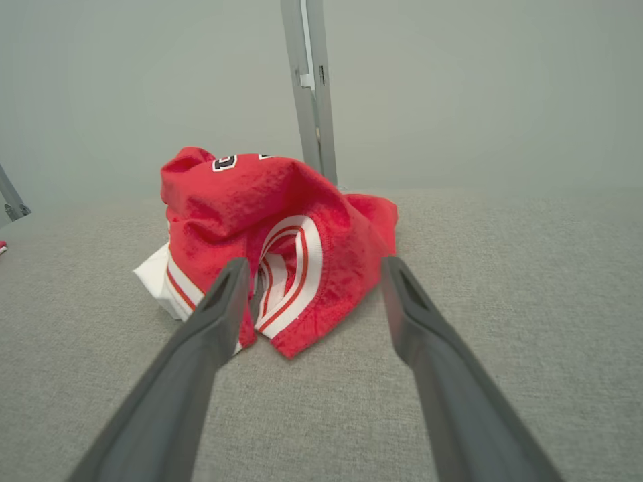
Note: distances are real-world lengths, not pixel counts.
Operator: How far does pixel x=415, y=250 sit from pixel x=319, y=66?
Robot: The estimated distance from pixel x=415, y=250 to pixel x=319, y=66 is 510 millimetres.
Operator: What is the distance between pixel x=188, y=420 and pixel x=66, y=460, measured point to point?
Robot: Pixel x=66, y=460 lies at a distance from pixel x=188, y=420 of about 212 millimetres.
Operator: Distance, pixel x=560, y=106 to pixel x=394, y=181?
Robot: Going straight from pixel x=560, y=106 to pixel x=394, y=181 covers 336 millimetres.
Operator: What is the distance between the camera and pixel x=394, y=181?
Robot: Looking through the camera, pixel x=394, y=181 is about 774 millimetres away.
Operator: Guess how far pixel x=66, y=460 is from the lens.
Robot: Seen from the camera, pixel x=66, y=460 lies at a depth of 190 millimetres.
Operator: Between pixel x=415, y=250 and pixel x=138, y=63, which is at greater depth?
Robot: In this photo, of pixel x=415, y=250 and pixel x=138, y=63, the more distant one is pixel x=138, y=63.
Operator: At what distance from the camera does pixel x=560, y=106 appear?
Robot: Pixel x=560, y=106 has a depth from the camera of 632 millimetres.
